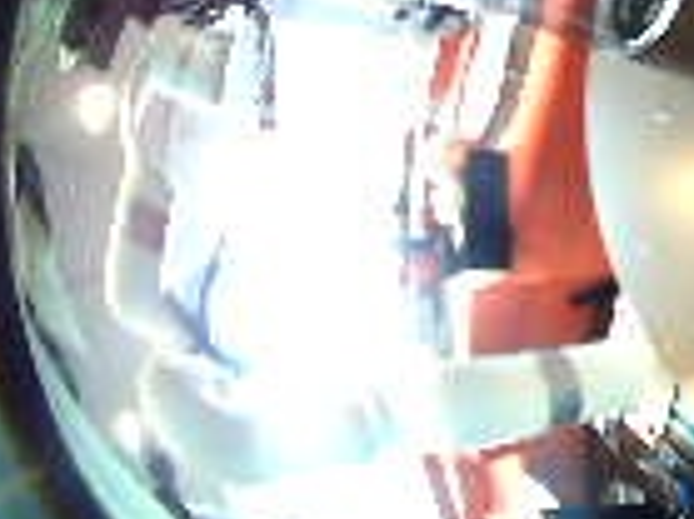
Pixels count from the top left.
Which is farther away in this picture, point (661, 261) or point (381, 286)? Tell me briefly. For point (661, 261) versus point (381, 286), the deeper object is point (381, 286).
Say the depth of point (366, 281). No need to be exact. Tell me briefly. In this image, the depth of point (366, 281) is roughly 5158 millimeters.
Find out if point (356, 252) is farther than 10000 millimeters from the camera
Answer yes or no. No
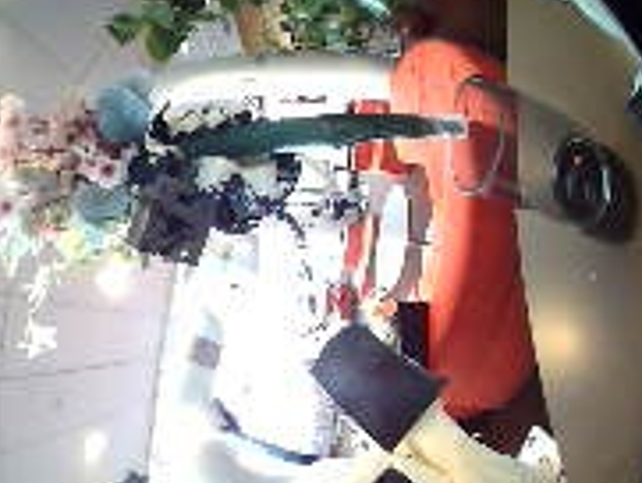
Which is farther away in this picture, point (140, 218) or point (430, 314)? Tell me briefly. For point (140, 218) versus point (430, 314), the deeper object is point (430, 314).
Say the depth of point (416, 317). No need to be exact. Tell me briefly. In this image, the depth of point (416, 317) is roughly 1108 millimeters.
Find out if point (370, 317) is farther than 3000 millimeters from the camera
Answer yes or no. No
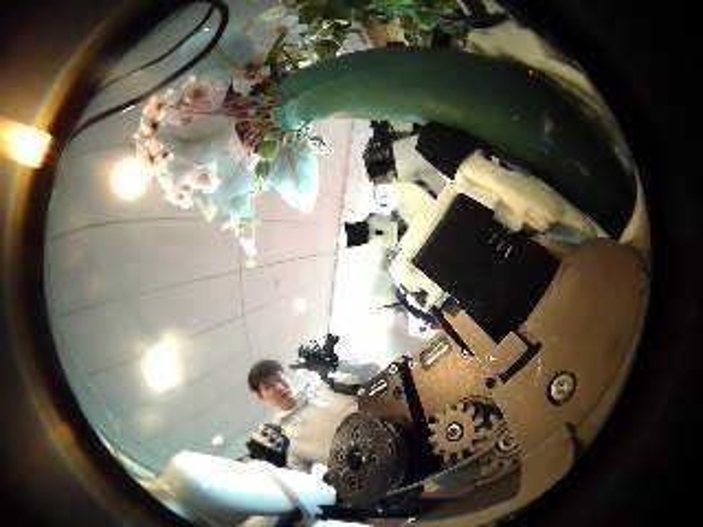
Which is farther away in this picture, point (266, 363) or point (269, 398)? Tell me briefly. For point (266, 363) versus point (269, 398), the deeper object is point (266, 363).
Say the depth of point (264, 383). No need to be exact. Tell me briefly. In this image, the depth of point (264, 383) is roughly 568 millimeters.
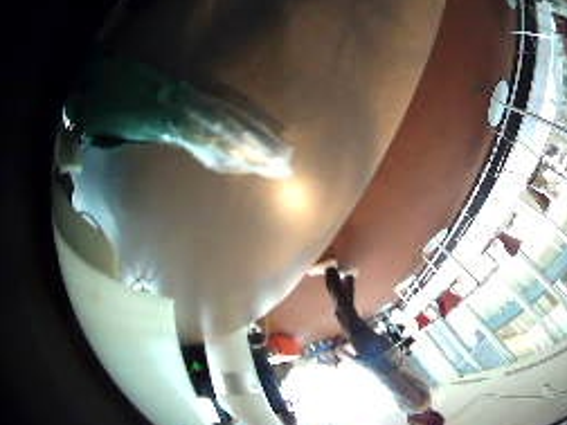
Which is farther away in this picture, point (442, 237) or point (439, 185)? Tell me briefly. For point (442, 237) versus point (439, 185), the deeper object is point (442, 237).
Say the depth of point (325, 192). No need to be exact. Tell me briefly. In this image, the depth of point (325, 192) is roughly 79 millimeters.
